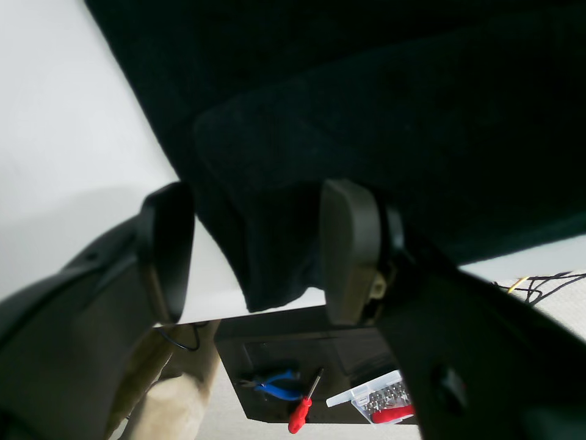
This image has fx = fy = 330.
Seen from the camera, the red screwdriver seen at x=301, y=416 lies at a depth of 0.616 m.
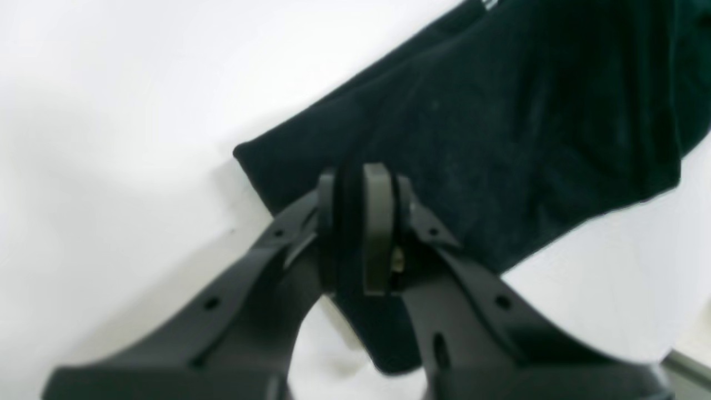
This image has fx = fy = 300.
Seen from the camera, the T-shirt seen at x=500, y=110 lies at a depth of 0.155 m.
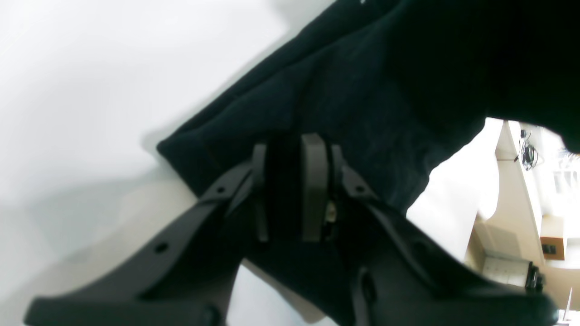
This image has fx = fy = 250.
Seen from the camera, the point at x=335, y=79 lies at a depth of 0.140 m.
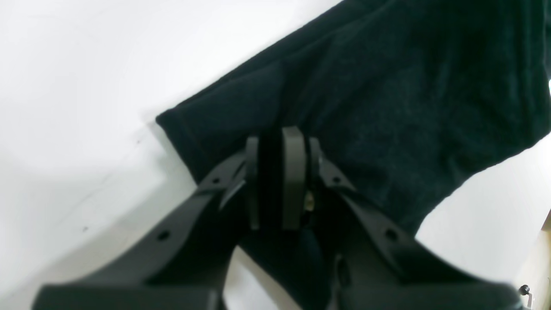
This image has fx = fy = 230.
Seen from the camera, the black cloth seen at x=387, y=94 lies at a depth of 0.141 m.
